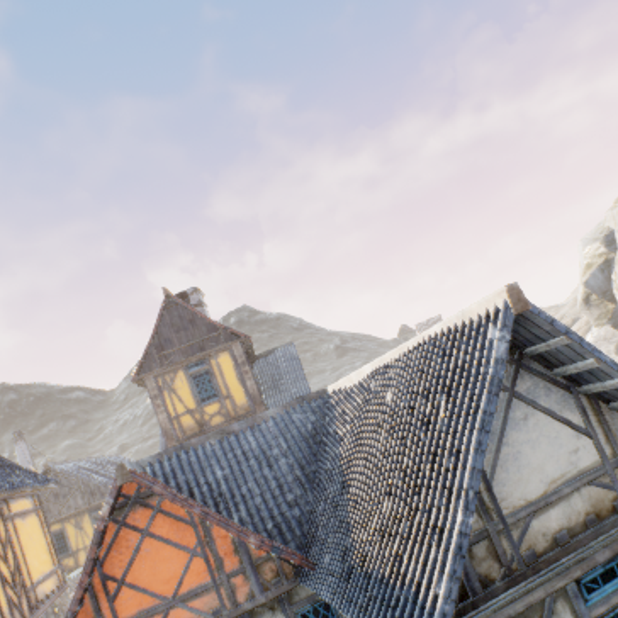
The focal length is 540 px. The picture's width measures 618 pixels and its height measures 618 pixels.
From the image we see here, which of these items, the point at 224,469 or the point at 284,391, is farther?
the point at 284,391

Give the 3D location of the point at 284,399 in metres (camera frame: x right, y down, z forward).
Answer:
(-1.16, 4.52, 26.04)

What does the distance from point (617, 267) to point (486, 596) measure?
4669 centimetres

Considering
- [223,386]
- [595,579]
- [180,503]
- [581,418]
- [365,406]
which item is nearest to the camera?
[595,579]

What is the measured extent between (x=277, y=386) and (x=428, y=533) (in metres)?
21.9

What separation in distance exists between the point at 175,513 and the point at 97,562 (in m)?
1.39

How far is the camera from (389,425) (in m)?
7.81

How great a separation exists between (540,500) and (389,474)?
1.95 metres

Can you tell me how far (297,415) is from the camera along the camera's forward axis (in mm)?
12420

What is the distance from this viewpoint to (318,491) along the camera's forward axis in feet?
34.3

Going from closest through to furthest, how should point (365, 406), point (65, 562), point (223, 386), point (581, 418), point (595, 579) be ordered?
point (595, 579) < point (581, 418) < point (365, 406) < point (223, 386) < point (65, 562)

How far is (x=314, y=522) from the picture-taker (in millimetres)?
9878

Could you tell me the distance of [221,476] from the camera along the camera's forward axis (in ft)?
36.9

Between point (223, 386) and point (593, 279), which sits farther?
point (593, 279)

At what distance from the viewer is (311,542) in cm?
957

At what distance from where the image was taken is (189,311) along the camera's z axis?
22.9 metres

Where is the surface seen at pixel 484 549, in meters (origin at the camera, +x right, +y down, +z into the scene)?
(1.94, 2.67, 5.78)

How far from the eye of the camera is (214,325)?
2282cm

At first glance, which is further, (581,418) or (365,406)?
(365,406)

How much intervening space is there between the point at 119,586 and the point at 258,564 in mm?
2271

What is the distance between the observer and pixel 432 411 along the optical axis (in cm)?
658

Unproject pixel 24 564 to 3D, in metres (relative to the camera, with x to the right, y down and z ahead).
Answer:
(-6.88, 6.26, 13.06)

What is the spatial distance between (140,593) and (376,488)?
176 inches
